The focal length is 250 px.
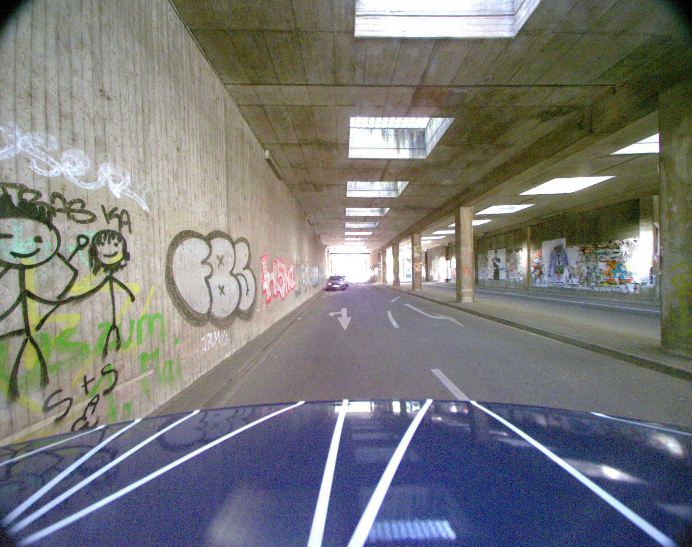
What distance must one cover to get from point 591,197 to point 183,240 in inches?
647

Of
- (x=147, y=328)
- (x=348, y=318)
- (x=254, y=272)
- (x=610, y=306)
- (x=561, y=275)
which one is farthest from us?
(x=561, y=275)

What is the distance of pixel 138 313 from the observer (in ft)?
8.43

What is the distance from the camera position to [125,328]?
2404mm

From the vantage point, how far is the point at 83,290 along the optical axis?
2018mm

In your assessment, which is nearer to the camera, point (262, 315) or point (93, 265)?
point (93, 265)

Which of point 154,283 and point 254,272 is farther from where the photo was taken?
point 254,272

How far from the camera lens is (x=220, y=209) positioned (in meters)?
4.30

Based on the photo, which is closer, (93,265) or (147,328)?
(93,265)

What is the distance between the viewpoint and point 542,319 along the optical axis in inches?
285

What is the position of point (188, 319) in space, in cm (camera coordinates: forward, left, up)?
(332, 213, -62)

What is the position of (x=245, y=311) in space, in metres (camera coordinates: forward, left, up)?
(5.29, 2.15, -0.80)

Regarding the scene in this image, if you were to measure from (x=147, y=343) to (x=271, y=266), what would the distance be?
4740mm

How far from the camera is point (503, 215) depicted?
1507 cm

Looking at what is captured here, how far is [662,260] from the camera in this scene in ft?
12.6

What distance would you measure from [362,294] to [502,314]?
1112 cm

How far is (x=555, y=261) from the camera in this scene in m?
15.7

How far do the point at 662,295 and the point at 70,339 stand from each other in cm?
732

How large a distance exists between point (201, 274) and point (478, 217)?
16.0 metres

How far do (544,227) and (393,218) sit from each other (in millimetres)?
10386

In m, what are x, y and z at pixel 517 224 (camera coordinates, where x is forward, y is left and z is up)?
(18.43, -12.64, 3.66)

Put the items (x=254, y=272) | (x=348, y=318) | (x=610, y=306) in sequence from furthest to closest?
(x=610, y=306), (x=348, y=318), (x=254, y=272)

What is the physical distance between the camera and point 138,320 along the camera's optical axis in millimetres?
2562
